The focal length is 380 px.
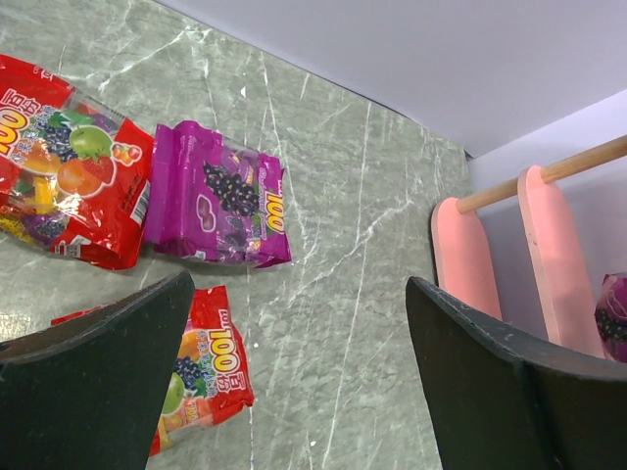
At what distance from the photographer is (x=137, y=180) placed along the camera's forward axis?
14.73 inches

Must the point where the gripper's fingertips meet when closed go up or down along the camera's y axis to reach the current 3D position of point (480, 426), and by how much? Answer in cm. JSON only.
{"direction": "down", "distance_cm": 2.4}

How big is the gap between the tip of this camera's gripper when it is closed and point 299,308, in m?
0.37

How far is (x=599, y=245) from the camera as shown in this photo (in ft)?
2.38

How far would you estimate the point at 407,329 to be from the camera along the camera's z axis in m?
0.63

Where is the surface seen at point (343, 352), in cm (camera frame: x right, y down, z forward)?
(4.4, 16.3, 53.9)

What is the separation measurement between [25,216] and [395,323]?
50.6cm

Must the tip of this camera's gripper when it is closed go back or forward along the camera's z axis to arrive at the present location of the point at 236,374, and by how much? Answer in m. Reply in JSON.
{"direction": "forward", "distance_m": 0.234}

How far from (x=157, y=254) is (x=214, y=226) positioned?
7.4 centimetres

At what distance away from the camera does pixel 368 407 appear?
0.54 metres

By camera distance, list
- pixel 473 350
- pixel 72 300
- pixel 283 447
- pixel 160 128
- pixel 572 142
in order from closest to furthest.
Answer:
pixel 473 350, pixel 72 300, pixel 160 128, pixel 283 447, pixel 572 142

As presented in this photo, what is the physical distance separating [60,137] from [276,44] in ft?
1.29

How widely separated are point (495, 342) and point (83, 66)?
19.92 inches

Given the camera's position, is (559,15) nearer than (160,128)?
No

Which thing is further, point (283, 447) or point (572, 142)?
point (572, 142)

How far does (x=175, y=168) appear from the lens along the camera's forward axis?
1.274ft

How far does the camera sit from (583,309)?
1.989ft

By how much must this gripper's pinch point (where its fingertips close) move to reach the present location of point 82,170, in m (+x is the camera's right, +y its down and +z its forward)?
(-0.198, -0.077, 0.188)

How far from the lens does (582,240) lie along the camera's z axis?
75.0 cm

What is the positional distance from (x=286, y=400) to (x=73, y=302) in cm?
26.1

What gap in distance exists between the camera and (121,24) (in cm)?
47.2

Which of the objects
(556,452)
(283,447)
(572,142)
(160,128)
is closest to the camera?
(556,452)

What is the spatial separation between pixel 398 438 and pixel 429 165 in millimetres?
532

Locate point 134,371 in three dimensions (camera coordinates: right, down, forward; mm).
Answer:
(-48, 37, 104)

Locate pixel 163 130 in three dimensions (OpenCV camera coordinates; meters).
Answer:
(-0.157, -0.113, 0.403)

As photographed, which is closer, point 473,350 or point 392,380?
point 473,350

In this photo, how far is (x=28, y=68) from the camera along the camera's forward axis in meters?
0.35
